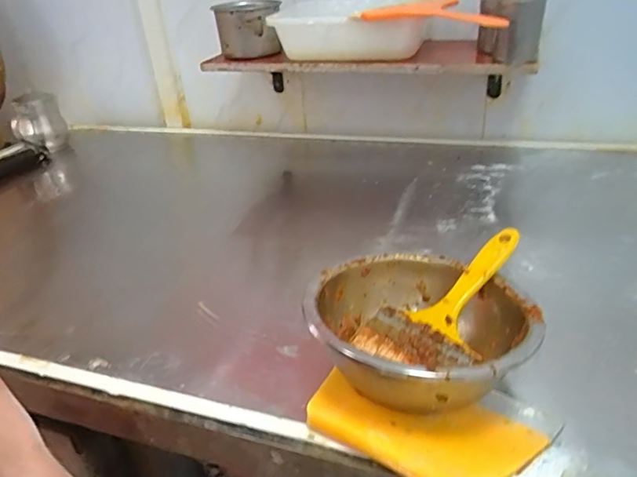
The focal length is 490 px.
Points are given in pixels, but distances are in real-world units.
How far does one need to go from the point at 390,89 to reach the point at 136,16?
24.39 inches

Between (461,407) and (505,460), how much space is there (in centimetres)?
5.3

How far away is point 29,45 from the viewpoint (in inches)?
49.99

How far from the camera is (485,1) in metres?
0.77

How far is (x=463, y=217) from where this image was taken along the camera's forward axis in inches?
27.76

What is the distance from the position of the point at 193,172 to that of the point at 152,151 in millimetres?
128

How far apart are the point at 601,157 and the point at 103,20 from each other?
1.14 m

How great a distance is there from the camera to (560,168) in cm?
84.9

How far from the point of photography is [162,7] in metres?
1.11

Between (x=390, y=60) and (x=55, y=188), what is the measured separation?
0.87m

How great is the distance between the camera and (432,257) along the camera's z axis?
0.50 meters

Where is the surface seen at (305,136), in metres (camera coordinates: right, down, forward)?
(-0.030, -0.234, 1.122)

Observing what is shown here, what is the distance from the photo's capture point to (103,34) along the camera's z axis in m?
1.20

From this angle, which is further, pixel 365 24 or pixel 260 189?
pixel 260 189

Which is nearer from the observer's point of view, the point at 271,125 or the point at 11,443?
the point at 11,443

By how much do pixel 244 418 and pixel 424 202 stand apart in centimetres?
46.9

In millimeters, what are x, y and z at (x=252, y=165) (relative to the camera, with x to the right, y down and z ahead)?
(-163, -183, 1214)

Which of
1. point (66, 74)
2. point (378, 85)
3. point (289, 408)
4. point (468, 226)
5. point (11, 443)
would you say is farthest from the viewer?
point (66, 74)

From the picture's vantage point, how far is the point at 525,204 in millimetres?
746

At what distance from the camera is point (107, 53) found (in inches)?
48.04

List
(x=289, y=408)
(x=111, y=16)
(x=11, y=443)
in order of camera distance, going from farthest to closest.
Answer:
(x=111, y=16) → (x=289, y=408) → (x=11, y=443)

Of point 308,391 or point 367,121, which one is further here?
point 367,121

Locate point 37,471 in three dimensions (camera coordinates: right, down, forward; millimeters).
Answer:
(-202, 167, 350)
